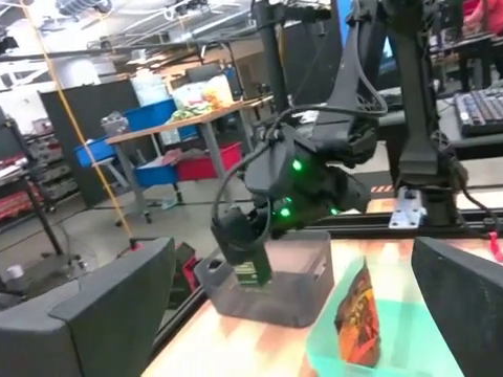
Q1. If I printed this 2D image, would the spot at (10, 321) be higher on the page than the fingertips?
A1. no

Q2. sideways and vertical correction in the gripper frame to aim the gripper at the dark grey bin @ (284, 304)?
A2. right 0.016 meters / down 0.249 meters

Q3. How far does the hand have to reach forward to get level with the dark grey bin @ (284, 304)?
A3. about 0.288 meters

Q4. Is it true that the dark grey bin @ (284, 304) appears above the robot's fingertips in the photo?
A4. no

